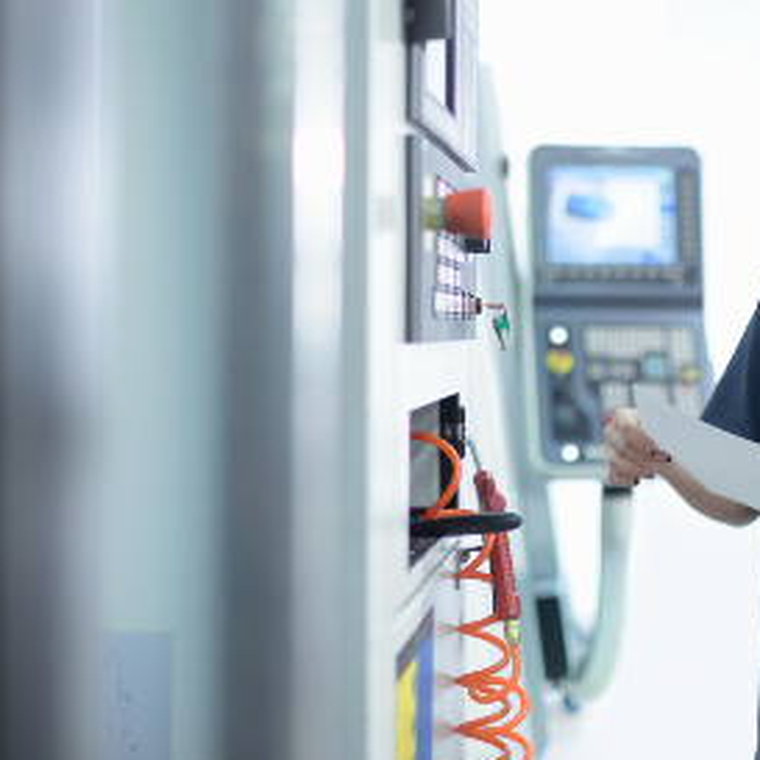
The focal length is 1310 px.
Of the mounted monitor at pixel (x=613, y=293) and the spot at (x=154, y=446), which sits deeper in the scene? Answer in a sentence.
Answer: The mounted monitor at pixel (x=613, y=293) lies farther out.
Of the spot at (x=118, y=54) and the spot at (x=744, y=260), which sits deeper in the scene? Answer in a sentence.
Answer: The spot at (x=744, y=260) lies farther out.
Estimate the camera's range to the spot at (x=238, y=521). Tell me briefly.
Answer: Approximately 98.8 centimeters.
